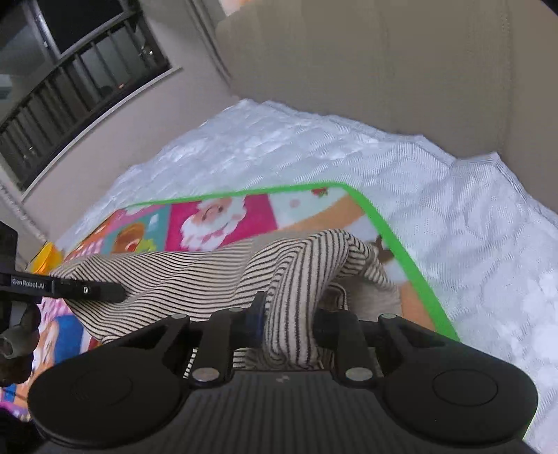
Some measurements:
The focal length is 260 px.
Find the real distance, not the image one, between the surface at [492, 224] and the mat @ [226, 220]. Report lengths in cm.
Looks like 35.3 cm.
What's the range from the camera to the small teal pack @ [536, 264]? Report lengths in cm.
I don't see the small teal pack anywhere in the frame.
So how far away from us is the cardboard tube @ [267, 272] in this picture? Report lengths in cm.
I can't tell, because I don't see any cardboard tube.
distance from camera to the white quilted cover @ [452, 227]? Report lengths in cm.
About 23.6 cm.
